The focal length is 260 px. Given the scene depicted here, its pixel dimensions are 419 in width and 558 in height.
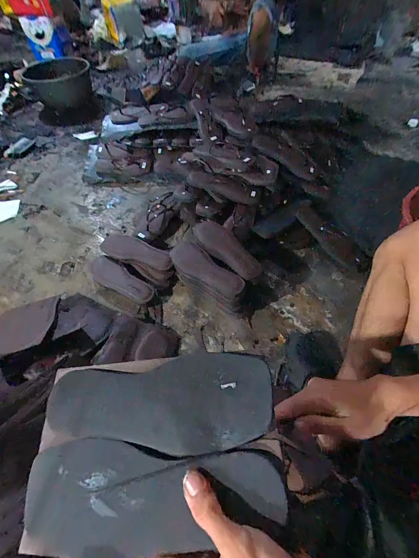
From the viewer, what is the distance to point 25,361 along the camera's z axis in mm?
530

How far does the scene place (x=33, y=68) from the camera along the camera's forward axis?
194.9 cm

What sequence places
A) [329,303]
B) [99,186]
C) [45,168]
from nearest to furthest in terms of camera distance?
1. [329,303]
2. [99,186]
3. [45,168]

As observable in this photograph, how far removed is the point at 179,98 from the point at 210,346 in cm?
156.0

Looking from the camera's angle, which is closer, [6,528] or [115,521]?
[115,521]

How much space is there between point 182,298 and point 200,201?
0.345 meters

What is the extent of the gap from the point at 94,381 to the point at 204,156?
2.822ft

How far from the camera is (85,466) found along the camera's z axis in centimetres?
24.6

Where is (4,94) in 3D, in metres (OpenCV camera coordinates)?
(-1.341, -1.211, 1.696)

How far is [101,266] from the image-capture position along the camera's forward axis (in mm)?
799

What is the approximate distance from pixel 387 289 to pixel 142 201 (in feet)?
2.848

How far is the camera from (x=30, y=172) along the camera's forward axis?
1165 mm

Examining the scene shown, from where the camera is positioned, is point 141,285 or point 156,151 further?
point 156,151

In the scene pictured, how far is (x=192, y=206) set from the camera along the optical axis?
88.7 centimetres

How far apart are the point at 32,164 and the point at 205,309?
1.121 metres

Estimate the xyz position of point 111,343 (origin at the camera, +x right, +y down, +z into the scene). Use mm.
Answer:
(-236, 155, 625)

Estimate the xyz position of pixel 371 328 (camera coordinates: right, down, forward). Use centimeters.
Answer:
(29.0, 8.9, 46.5)

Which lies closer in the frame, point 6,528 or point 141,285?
point 6,528

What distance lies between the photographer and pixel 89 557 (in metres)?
0.215

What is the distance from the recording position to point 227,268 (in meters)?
0.756

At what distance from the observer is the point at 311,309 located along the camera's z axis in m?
0.734

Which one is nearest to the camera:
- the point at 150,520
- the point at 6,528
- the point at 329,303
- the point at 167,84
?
the point at 150,520

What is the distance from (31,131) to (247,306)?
5.148ft
